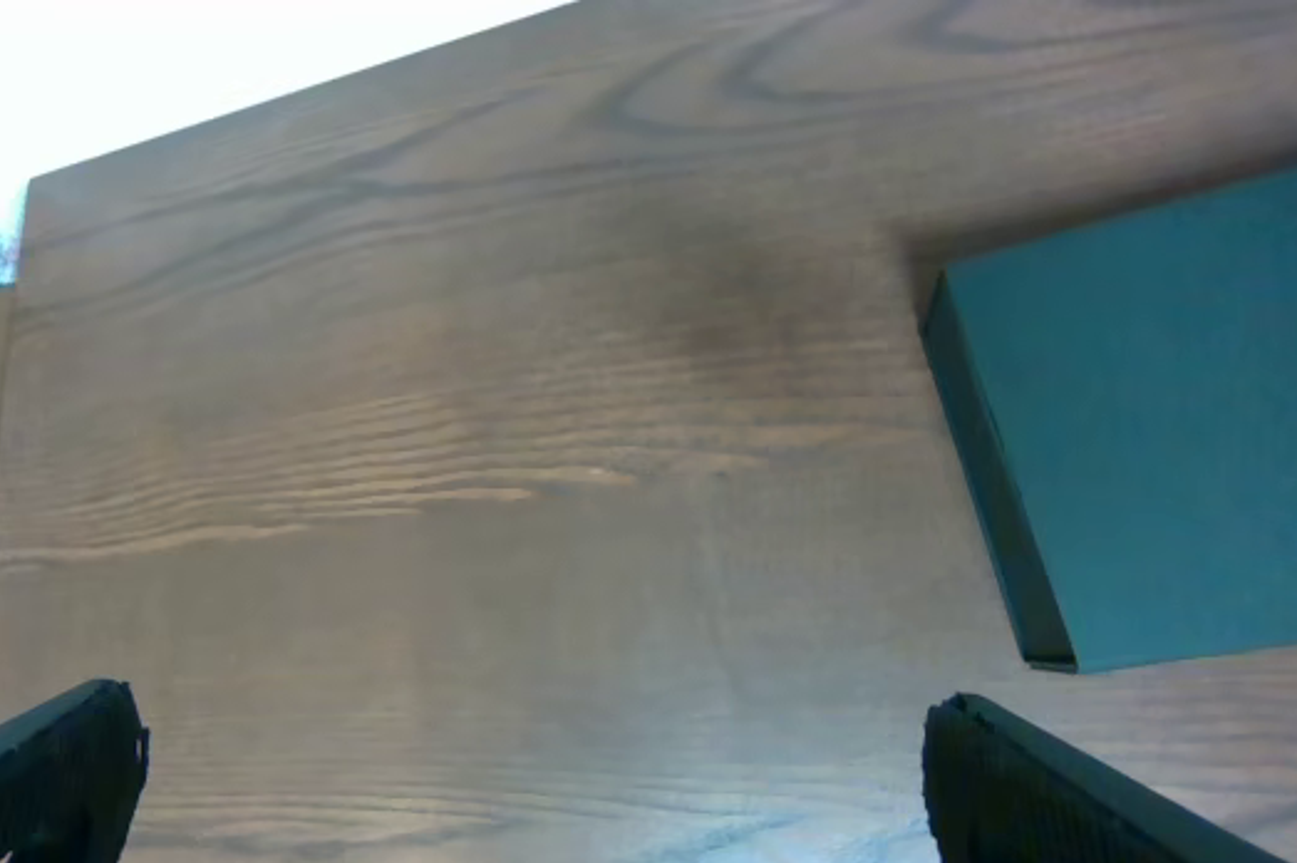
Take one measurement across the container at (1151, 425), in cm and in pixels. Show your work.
Actual size ~ 18.3 cm
Edges: (1118, 215), (1183, 657)
Apparent size = sqrt((1183 - 1118)**2 + (657 - 215)**2) = 447 px
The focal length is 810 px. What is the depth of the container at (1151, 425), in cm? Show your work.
Distance from the camera = focal length * actual size / apparent size = 810 * 18.3 / 447 = 33.2 cm
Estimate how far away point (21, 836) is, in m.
0.075
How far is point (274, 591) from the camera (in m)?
0.532
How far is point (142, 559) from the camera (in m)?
0.573
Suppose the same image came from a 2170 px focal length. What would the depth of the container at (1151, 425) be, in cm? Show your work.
Distance from the camera = focal length * actual size / apparent size = 2170 * 18.3 / 447 = 88.8 cm
